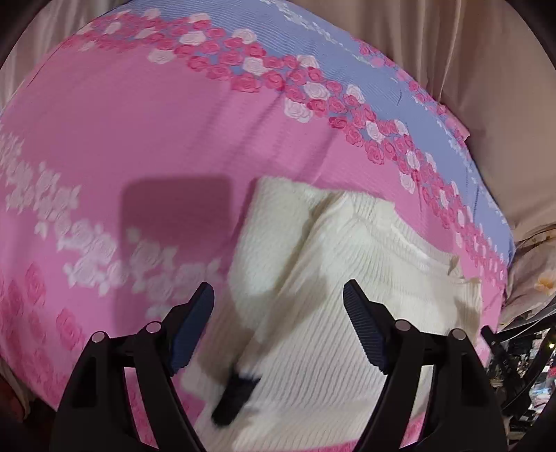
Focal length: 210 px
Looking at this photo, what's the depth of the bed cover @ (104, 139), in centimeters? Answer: 13.5 cm
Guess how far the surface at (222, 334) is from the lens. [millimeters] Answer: 134 mm
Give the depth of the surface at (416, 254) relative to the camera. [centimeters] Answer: 23.7 cm
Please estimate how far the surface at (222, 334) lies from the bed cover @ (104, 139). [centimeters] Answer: 19.6 cm
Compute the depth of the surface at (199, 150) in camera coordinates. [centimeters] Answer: 16.7 cm
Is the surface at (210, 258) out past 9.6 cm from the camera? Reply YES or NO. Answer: YES
